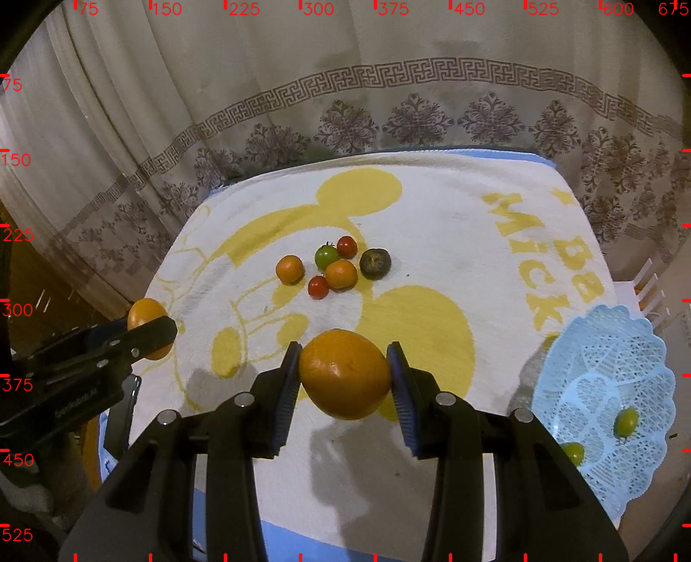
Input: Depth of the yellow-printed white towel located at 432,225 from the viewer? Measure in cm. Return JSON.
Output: {"estimate_cm": 34.8}
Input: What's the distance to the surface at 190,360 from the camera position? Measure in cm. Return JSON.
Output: {"estimate_cm": 33.0}
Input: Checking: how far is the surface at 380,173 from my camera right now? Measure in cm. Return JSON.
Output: {"estimate_cm": 45.0}
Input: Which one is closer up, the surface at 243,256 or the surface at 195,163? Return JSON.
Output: {"estimate": "surface at 243,256"}
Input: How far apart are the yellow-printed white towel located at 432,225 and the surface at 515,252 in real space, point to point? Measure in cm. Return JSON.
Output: {"estimate_cm": 12.1}
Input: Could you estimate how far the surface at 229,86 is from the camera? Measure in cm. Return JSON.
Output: {"estimate_cm": 41.0}
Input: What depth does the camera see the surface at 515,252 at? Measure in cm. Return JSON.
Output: {"estimate_cm": 28.4}
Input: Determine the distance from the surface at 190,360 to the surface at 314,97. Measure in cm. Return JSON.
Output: {"estimate_cm": 52.1}
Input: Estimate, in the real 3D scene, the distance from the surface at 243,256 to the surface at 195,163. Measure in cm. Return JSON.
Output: {"estimate_cm": 38.2}
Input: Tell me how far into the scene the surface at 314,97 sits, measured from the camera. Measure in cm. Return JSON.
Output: {"estimate_cm": 43.5}
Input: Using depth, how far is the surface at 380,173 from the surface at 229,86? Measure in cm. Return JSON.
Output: {"estimate_cm": 37.7}
